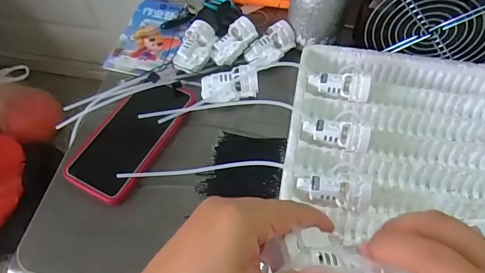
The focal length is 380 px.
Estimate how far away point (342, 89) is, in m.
0.410
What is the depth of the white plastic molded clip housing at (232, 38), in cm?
48.5
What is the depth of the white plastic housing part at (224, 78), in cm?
45.2
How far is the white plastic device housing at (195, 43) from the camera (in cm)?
47.9
